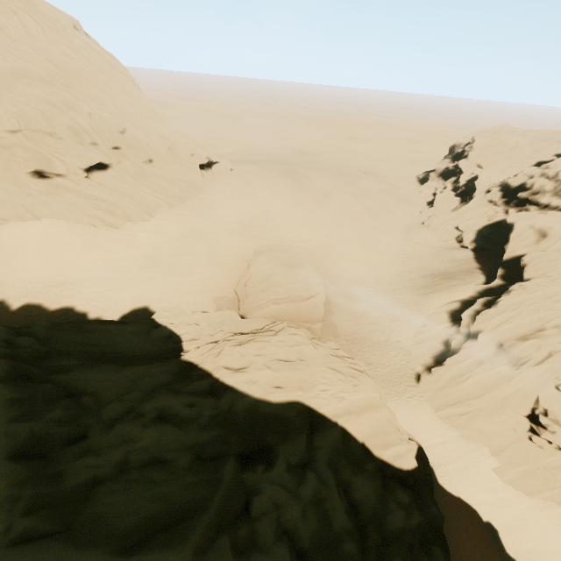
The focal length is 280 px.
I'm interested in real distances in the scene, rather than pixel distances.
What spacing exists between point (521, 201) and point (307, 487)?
5161 centimetres

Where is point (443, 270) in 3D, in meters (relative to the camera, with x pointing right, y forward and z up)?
(22.25, 38.38, 1.38)

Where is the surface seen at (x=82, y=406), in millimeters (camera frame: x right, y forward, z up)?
(-7619, 10812, -4849)

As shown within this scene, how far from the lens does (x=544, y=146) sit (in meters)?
52.0

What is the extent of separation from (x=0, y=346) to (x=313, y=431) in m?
14.4

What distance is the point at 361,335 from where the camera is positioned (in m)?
28.8

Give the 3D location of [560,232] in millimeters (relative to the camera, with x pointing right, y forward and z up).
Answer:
(31201, 31250, 5322)

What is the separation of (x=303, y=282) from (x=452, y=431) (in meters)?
16.8

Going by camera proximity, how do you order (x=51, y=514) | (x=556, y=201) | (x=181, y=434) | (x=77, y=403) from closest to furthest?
(x=51, y=514)
(x=181, y=434)
(x=77, y=403)
(x=556, y=201)

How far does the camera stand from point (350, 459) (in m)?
10.8

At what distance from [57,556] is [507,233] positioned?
48.9m

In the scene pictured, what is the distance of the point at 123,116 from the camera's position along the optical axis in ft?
113

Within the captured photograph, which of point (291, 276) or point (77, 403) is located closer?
point (77, 403)

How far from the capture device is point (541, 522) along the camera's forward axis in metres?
18.7

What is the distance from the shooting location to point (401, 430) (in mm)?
13625

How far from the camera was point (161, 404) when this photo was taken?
35.7ft

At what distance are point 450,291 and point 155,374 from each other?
32.6 metres

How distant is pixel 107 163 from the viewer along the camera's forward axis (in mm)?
32344

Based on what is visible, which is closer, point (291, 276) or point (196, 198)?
point (291, 276)

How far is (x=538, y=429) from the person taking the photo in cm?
1948

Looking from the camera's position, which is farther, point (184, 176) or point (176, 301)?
point (184, 176)

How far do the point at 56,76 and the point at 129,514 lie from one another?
42064 millimetres

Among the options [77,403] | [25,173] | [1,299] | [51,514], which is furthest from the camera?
[25,173]
